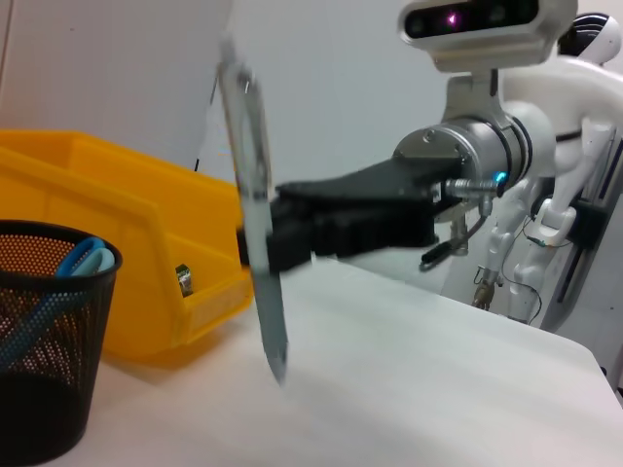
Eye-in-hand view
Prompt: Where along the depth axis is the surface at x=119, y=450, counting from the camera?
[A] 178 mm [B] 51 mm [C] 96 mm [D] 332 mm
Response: D

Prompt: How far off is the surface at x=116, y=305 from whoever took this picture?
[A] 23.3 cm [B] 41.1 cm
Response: B

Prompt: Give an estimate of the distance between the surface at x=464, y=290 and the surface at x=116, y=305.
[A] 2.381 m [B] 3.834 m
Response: A

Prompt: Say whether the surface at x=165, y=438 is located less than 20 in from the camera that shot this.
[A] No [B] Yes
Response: B

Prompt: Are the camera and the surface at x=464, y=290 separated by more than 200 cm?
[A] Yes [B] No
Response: A

